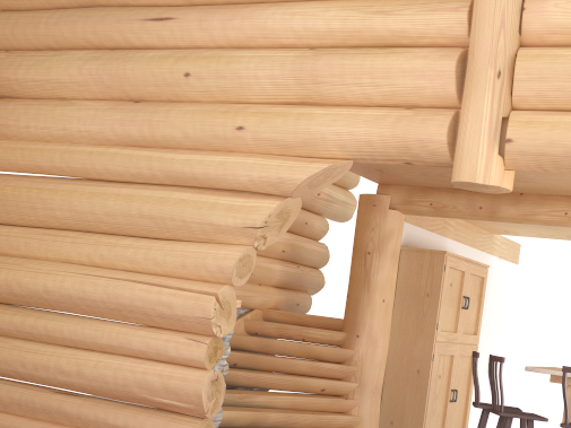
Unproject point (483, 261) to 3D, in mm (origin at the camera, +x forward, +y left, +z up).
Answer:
(15337, -3018, -729)

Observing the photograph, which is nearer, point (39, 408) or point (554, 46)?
point (554, 46)

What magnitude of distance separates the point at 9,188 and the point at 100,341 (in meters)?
1.88

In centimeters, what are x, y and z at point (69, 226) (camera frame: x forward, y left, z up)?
(945, 204, -12)

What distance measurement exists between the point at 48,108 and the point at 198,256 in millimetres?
2223

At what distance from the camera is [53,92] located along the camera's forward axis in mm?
9682

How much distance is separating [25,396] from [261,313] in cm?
346

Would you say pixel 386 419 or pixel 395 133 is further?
pixel 386 419

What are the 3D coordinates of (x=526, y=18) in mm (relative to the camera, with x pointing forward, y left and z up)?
(7622, -1787, 1444)

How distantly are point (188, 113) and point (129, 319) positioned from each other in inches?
74.4

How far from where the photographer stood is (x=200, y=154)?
28.8ft

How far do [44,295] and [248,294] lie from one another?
2.87 m

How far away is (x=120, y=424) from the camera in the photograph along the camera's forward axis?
8703mm

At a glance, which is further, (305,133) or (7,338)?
(7,338)

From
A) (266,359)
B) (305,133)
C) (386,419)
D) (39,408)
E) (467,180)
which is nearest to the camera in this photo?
(467,180)

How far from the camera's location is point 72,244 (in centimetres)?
936

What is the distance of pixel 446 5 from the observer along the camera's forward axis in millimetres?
7947

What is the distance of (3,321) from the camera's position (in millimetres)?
9472

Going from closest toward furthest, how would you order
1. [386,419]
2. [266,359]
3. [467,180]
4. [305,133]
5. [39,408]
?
[467,180] → [305,133] → [39,408] → [266,359] → [386,419]

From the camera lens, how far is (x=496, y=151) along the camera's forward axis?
752cm

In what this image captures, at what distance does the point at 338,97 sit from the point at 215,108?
1.14m

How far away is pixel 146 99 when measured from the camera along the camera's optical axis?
30.3 ft

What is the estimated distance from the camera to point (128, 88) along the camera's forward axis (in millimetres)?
9235
